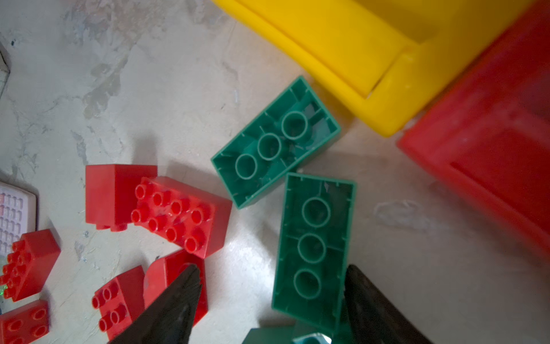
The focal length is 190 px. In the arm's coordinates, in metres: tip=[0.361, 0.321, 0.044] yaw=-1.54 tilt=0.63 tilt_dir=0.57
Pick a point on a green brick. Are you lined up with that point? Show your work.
Green brick: pixel (319, 199)
Going straight down, the gripper lands at: (269, 280)
Error right in the image ≈ 0.024 m
Error up in the image ≈ 0.036 m
Image right, in the arm's axes = (cos(yaw), sin(yaw)) = (cos(-1.54), sin(-1.54)) = (0.031, -1.000)
Image up, in the arm's axes = (-sin(yaw), cos(yaw)) = (1.000, 0.031)
Move = error right × image right + error up × image up = 0.024 × (0.031, -1.000) + 0.036 × (1.000, 0.031) = (0.037, -0.023) m
New position = tip + move = (0.361, 0.321) + (0.037, -0.023) = (0.398, 0.298) m
Length of the move = √(0.037² + (-0.023)²) = 0.044 m
Lined up (within 0.02 m)? 0.044 ≥ 0.02, so no
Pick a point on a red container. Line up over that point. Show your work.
Red container: pixel (478, 141)
Going straight down, the gripper lands at: (269, 280)
Error right in the image ≈ 0.071 m
Error up in the image ≈ 0.055 m
Image right, in the arm's axes = (cos(yaw), sin(yaw)) = (cos(-1.54), sin(-1.54)) = (0.031, -1.000)
Image up, in the arm's axes = (-sin(yaw), cos(yaw)) = (1.000, 0.031)
Move = error right × image right + error up × image up = 0.071 × (0.031, -1.000) + 0.055 × (1.000, 0.031) = (0.057, -0.069) m
New position = tip + move = (0.361, 0.321) + (0.057, -0.069) = (0.418, 0.252) m
Length of the move = √(0.057² + (-0.069)²) = 0.089 m
Already lined up (within 0.02 m)? 0.089 ≥ 0.02, so no
